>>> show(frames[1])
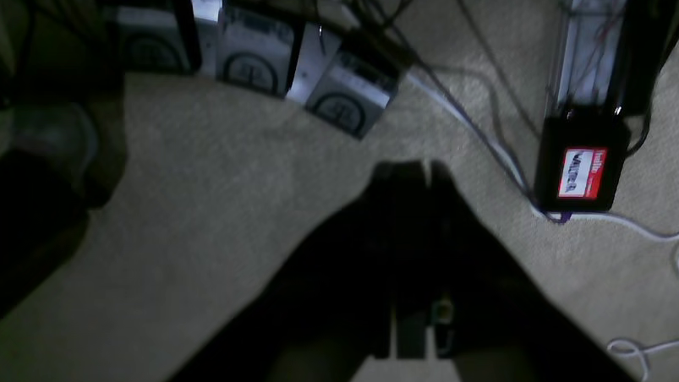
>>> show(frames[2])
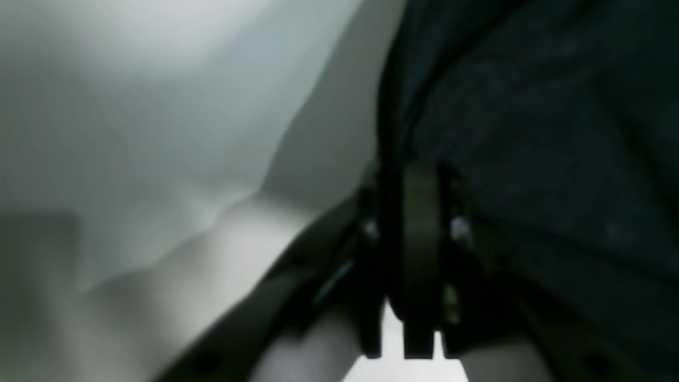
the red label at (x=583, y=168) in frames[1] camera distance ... 22.5 inches.
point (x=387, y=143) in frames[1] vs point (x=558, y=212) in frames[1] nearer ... Point (x=558, y=212) in frames[1].
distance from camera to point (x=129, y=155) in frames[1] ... 32.5 inches.
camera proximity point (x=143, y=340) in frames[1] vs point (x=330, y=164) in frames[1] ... Point (x=330, y=164) in frames[1].
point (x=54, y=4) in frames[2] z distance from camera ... 6.5 inches.
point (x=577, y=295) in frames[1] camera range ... 31.8 inches.
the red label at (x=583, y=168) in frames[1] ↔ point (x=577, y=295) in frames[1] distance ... 13.9 inches.
